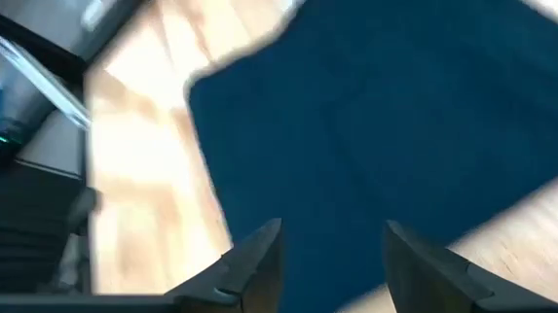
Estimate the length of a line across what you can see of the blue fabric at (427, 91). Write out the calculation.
True size ≈ 23.9 cm
Edges: (224, 213), (548, 20)
Size in pixels = √((548 − 224)² + (213 − 20)²) = 377 px
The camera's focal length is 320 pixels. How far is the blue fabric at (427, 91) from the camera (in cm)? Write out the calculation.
Distance from the camera = focal length × true size ÷ size in pixels = 320 × 23.9 ÷ 377 = 20.3 cm
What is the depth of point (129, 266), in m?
0.303
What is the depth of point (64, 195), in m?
1.820
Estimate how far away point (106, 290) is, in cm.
31.3
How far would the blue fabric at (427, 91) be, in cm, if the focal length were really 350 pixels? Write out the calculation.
Distance from the camera = focal length × true size ÷ size in pixels = 350 × 23.9 ÷ 377 = 22.2 cm
